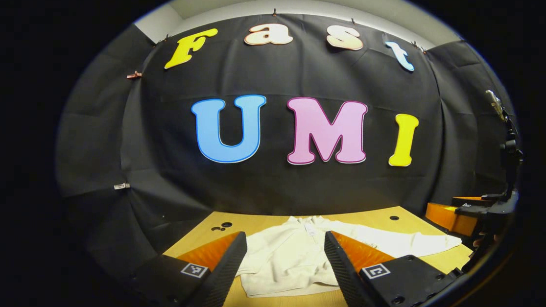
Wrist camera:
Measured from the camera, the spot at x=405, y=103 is 54.2 centimeters away.
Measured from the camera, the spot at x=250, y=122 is 62.6 centimeters away.
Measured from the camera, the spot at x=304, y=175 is 67.1 centimeters away.
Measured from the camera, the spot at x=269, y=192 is 70.7 centimeters away.
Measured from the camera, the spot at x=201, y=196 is 73.3 centimeters away.
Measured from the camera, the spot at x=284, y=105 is 61.0 centimeters away.
